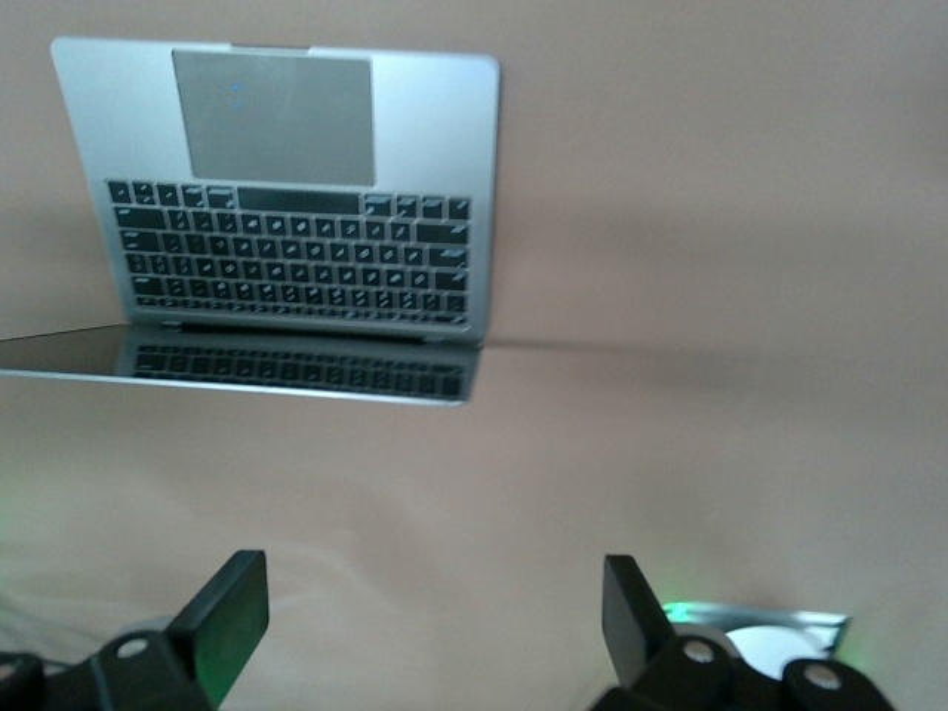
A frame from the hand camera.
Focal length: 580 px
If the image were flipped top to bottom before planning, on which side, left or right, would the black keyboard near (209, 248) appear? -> left
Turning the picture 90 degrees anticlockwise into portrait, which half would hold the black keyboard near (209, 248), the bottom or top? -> bottom
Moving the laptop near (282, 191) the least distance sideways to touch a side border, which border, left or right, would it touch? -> left
